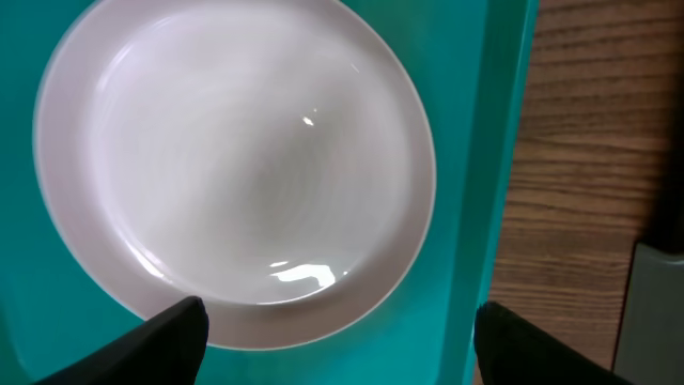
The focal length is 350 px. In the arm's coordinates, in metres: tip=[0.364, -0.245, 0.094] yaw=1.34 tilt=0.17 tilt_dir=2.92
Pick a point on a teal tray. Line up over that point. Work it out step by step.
Teal tray: at (460, 41)
Going straight down, the gripper lands at: (342, 207)
Gap right in the image ≈ 0.056 m
Gap up in the image ≈ 0.083 m
Image right, in the arm's axes = (cos(yaw), sin(yaw)) = (cos(1.34), sin(1.34)) = (0.229, 0.973)
Image up, in the arm's axes = (-sin(yaw), cos(yaw)) = (-0.973, 0.229)
Move = gap right × image right + gap up × image up = 0.056 × (0.229, 0.973) + 0.083 × (-0.973, 0.229) = (-0.068, 0.073) m
New position = tip + move = (0.364, -0.245) + (-0.068, 0.073) = (0.296, -0.172) m
Distance to move = √((-0.068)² + 0.073²) = 0.100 m
Lined up before the move (within 0.02 m)? 0.100 ≥ 0.02, so no
